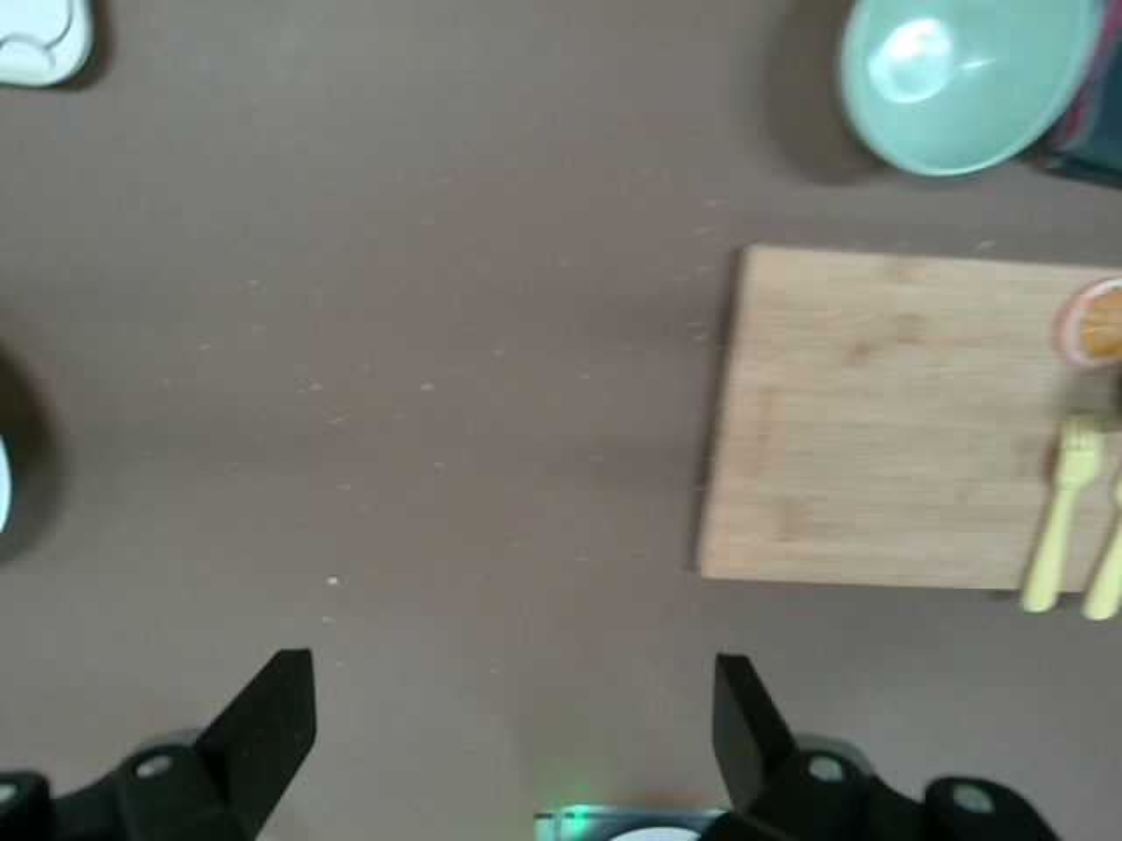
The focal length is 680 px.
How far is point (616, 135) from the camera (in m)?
0.399
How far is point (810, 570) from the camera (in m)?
0.495
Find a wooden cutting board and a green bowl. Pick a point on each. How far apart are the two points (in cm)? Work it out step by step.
Wooden cutting board: at (877, 423), depth: about 45.1 cm
Green bowl: at (963, 70), depth: about 37.3 cm
Offset in the image plane: about 19.6 cm
Depth offset = 45.1 - 37.3 = 7.8 cm
Distance = sqrt(offset in the image plane^2 + depth offset^2) = sqrt(19.6^2 + 7.8^2) = 21.1 cm
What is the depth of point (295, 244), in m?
0.420
